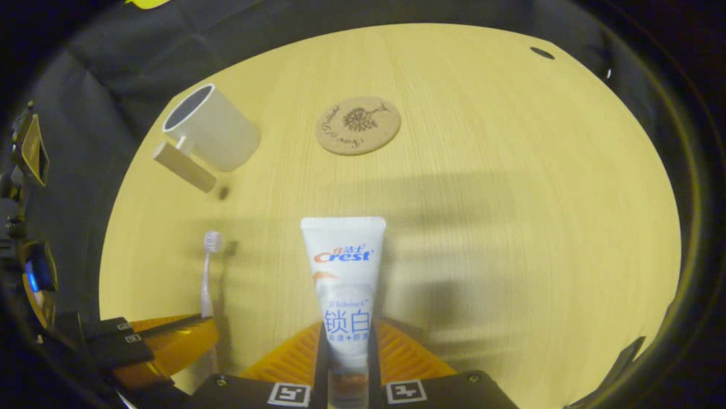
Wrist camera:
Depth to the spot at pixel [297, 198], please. About 20.1 centimetres.
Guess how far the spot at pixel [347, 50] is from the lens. About 33.0 centimetres.
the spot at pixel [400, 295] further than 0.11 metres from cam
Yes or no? Yes.
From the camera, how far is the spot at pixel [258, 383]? About 5.6 centimetres.
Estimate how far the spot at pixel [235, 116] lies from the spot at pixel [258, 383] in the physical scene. About 25.1 centimetres.
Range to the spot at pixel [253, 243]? About 19.1 centimetres.
